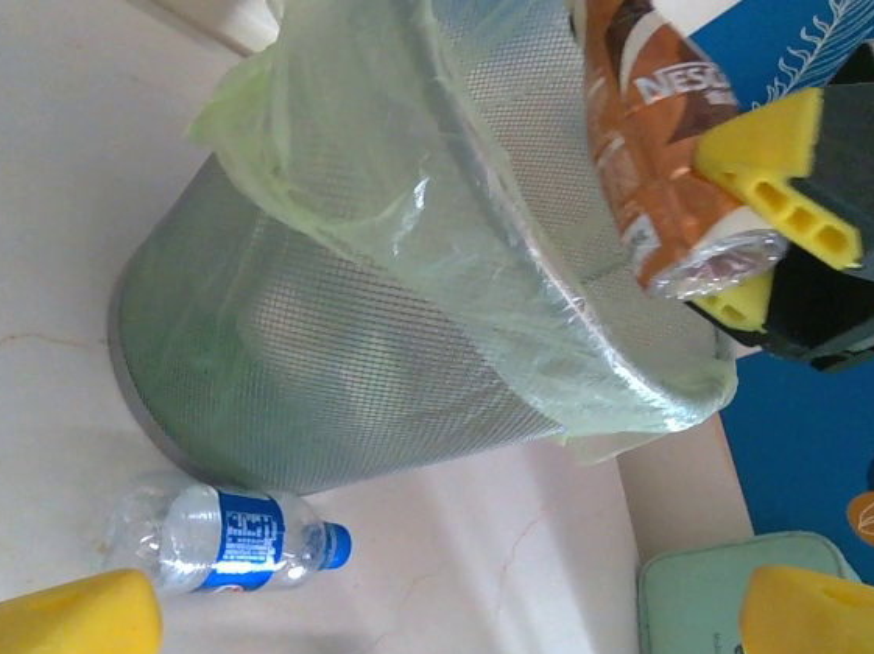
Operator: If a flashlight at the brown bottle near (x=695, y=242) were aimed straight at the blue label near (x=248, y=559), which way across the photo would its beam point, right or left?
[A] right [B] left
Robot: B
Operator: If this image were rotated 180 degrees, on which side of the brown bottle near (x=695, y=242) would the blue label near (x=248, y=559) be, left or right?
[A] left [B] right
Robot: B
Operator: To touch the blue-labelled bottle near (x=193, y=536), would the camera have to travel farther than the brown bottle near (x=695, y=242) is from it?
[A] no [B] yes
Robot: B
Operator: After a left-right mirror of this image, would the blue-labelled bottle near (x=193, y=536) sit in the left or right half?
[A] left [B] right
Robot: B
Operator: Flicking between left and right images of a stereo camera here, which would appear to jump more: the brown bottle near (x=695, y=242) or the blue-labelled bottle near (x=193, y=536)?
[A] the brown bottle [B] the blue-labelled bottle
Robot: A
